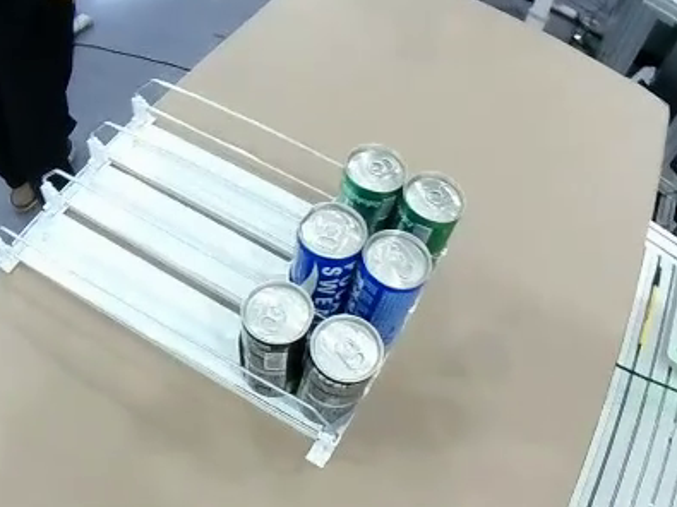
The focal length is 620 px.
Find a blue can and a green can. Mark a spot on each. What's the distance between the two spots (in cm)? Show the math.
Blue can: at (396, 262), depth ≈ 44.8 cm
Green can: at (372, 180), depth ≈ 48.3 cm
Difference in the image plane ≈ 7.3 cm
Depth difference = 48.3 − 44.8 = 3.5 cm
Straight-line distance = √(difference in the image plane² + depth difference²) = √(7.3² + 3.5²) = 8.1 cm
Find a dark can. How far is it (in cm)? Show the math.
Pixel: (347, 346)
Opposite edges: (308, 348), (367, 384)
Size in pixels = √((367 − 308)² + (384 − 348)²) = 69 px
Actual size ≈ 4.8 cm
Distance = focal length × actual size ÷ size in pixels = 620 × 4.8 ÷ 69 = 43.1 cm
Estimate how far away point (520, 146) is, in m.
0.698
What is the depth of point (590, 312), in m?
0.608
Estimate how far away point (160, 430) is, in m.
0.525
